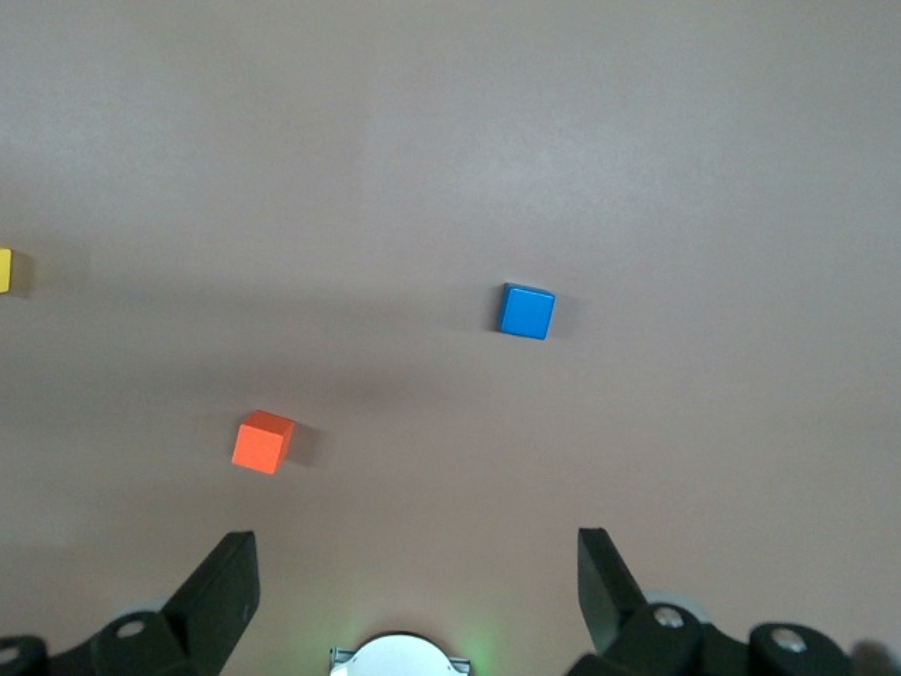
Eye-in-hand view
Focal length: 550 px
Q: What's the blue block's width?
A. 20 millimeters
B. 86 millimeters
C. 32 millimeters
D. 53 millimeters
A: D
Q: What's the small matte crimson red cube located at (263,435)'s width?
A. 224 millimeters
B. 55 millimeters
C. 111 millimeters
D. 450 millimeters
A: B
